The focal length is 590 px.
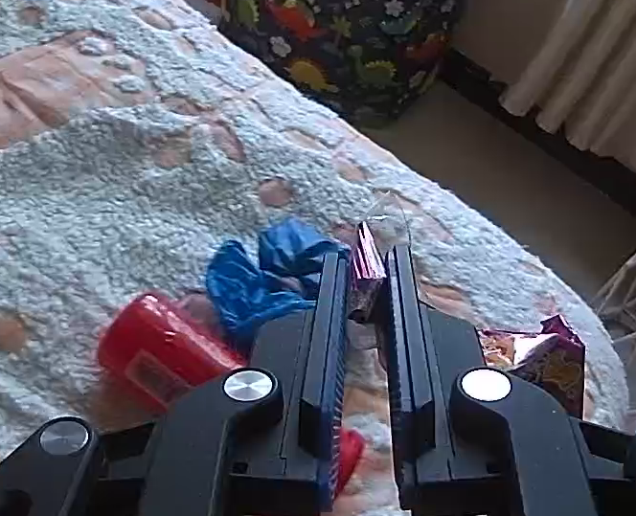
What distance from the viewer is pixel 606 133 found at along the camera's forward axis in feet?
4.013

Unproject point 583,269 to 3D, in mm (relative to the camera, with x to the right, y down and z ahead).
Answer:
(570, 43, 1191)

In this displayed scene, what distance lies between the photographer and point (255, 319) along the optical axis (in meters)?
0.206

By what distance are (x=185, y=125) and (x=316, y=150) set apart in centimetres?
7.5

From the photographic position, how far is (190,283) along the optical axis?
23.9 cm

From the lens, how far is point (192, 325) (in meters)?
0.199

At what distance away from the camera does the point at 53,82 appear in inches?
10.21

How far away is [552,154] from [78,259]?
1.386 metres

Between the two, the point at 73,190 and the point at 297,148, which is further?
the point at 297,148

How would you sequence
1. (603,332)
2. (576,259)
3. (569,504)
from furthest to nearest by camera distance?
(576,259) → (603,332) → (569,504)

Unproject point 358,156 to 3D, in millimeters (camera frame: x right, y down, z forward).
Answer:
(23, -57, 329)

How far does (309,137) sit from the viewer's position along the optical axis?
0.322 meters

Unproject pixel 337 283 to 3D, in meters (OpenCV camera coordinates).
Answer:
(0.004, 0.005, 0.117)

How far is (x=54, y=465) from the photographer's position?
69 millimetres

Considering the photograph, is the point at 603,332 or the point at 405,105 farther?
the point at 405,105

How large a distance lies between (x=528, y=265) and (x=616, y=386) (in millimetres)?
92

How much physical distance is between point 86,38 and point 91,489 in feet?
0.926

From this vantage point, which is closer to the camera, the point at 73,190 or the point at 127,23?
the point at 73,190

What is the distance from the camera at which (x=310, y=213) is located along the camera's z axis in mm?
289

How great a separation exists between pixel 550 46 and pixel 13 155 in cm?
115.3

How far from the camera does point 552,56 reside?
3.712 feet

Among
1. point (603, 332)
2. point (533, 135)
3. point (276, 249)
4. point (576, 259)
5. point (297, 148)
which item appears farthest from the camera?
point (533, 135)

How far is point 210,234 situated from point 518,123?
1.296 meters
